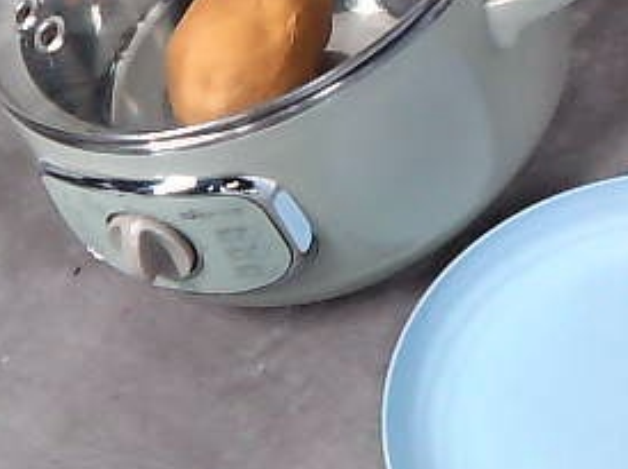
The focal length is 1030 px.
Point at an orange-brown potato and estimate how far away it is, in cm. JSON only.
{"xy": [248, 33], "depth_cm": 43.6}
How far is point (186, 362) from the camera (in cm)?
49.1
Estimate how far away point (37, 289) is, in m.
0.554
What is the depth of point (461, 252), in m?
0.428
